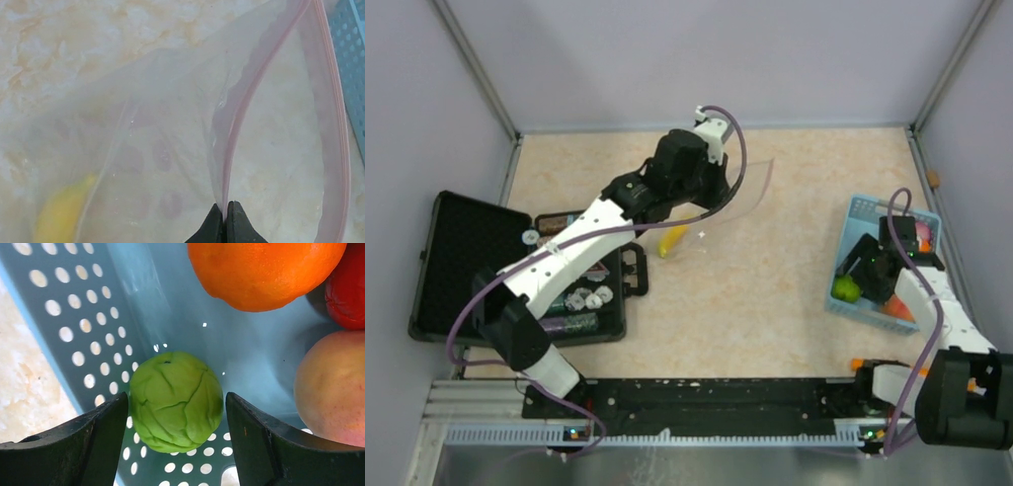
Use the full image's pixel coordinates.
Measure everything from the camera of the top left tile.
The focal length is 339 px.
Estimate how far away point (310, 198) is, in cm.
43.5
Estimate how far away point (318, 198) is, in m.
0.44
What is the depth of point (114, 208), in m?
0.38
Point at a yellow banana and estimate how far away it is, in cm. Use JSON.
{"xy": [58, 221], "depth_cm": 36.7}
